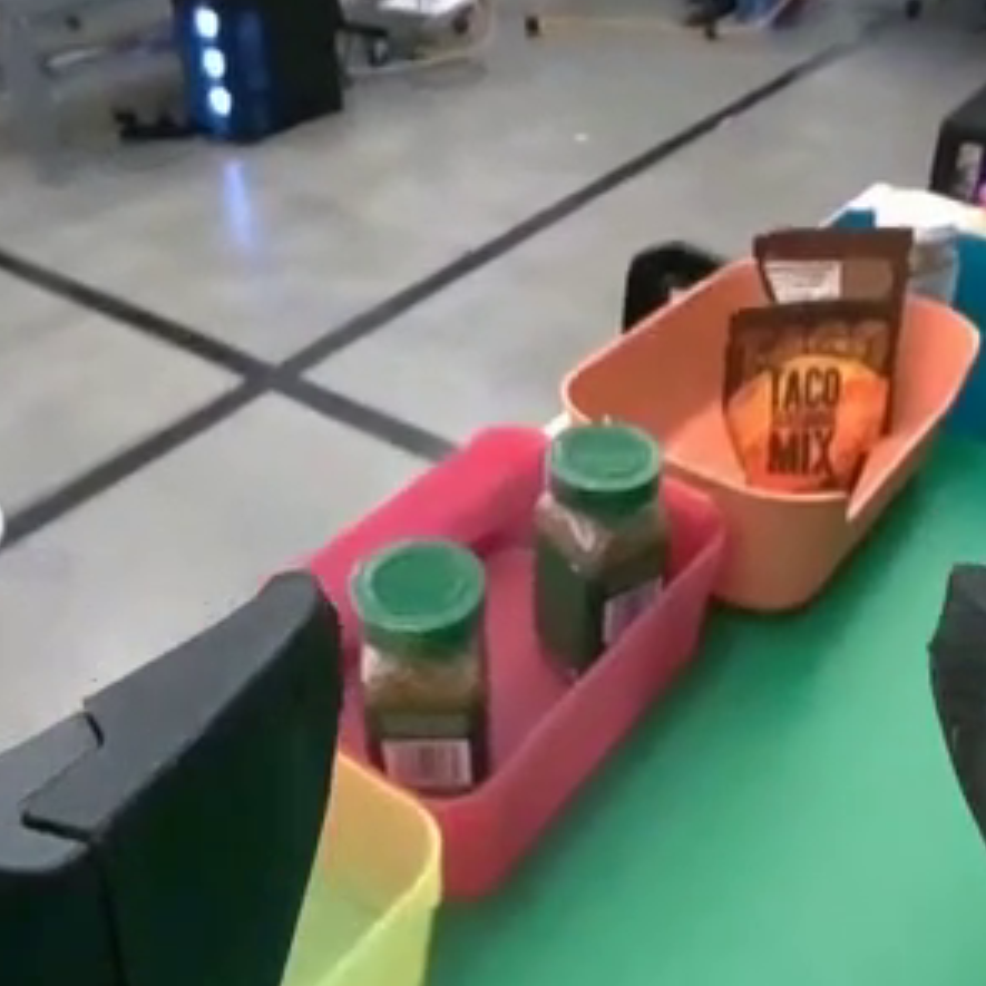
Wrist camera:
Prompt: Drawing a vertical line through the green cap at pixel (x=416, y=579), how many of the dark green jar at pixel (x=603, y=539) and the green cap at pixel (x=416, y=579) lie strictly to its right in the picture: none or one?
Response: One

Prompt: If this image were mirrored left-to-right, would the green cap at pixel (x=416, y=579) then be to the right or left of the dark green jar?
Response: Right

